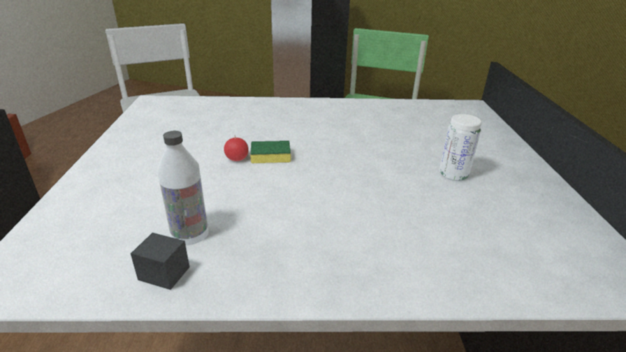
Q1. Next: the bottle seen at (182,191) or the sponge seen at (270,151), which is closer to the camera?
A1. the bottle

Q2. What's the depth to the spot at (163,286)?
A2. 653 mm

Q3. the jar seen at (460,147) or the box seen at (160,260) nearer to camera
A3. the box

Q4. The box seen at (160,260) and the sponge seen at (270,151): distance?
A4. 433 mm

